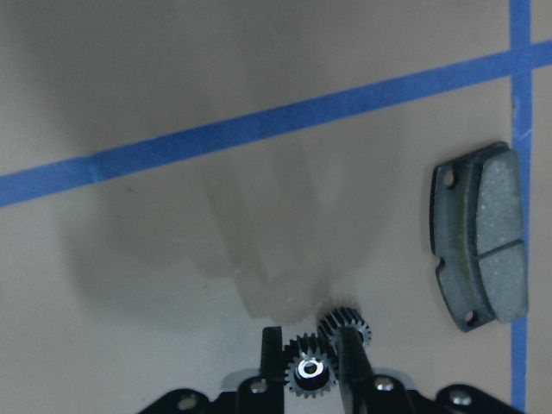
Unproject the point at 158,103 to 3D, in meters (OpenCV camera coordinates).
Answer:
(-0.040, -0.035, 0.135)

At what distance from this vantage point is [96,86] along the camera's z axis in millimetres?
129

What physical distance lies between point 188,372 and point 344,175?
10.5 centimetres

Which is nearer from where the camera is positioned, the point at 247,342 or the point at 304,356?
the point at 304,356

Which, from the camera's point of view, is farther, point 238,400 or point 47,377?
point 47,377

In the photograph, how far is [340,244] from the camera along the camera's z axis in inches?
6.65

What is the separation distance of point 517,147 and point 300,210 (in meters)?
0.102

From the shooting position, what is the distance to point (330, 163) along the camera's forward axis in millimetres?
157

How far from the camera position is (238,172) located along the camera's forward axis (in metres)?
0.149

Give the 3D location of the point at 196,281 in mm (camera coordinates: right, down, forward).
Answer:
(-32, 29, 158)

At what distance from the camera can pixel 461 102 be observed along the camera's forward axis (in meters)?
0.163

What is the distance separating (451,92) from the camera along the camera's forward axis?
160 millimetres

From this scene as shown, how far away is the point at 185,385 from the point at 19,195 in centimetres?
10.0

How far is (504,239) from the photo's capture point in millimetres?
176

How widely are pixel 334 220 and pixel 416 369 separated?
9.7cm

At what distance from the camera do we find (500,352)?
21.4cm

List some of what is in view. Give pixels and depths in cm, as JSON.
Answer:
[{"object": "small dark bearing gear", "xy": [308, 372], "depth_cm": 14.6}]

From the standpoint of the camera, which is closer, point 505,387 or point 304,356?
point 304,356
